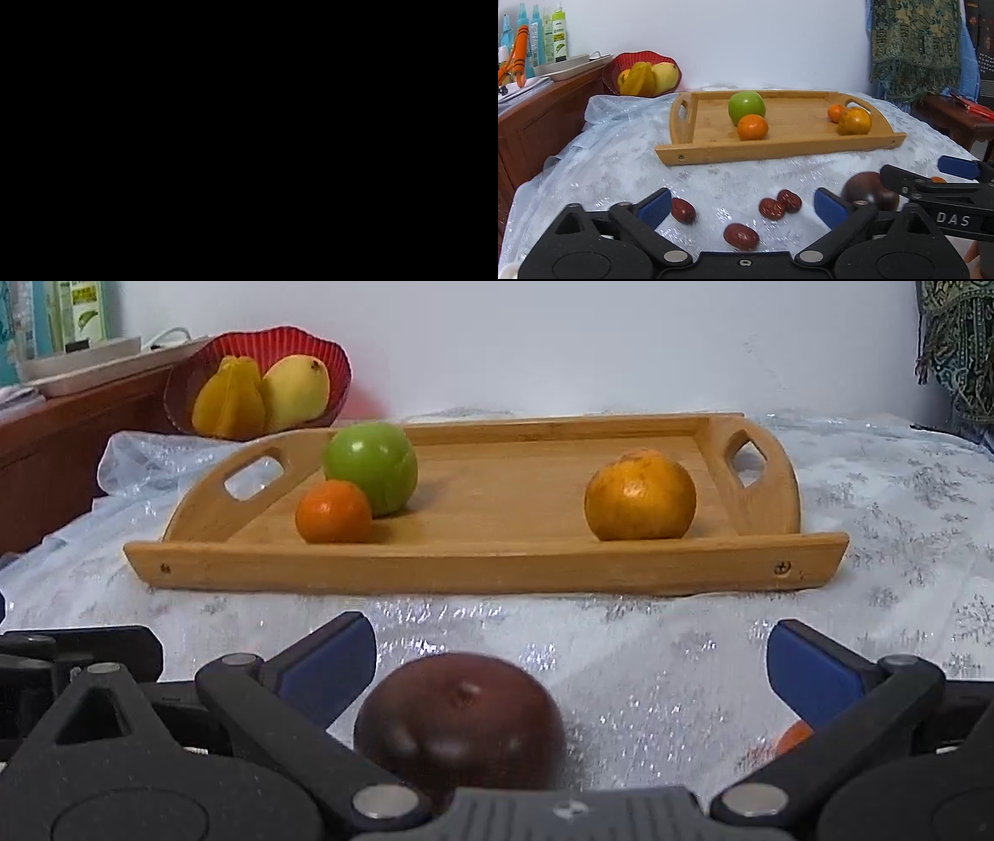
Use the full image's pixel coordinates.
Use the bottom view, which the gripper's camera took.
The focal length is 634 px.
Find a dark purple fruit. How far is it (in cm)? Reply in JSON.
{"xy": [457, 729], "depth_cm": 16.2}
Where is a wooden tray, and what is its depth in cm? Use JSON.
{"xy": [496, 566], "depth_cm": 27.9}
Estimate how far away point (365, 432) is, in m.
0.36
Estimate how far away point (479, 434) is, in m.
0.52
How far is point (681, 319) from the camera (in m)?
0.75
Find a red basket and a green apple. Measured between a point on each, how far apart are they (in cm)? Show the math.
Red basket: pixel (287, 341), depth ≈ 70.6 cm
Green apple: pixel (370, 454), depth ≈ 35.6 cm
Difference across the image ≈ 27.5 cm
Depth difference = 70.6 - 35.6 = 35.0 cm
Distance = sqrt(difference across the image^2 + depth difference^2) = sqrt(27.5^2 + 35.0^2) = 44.5 cm
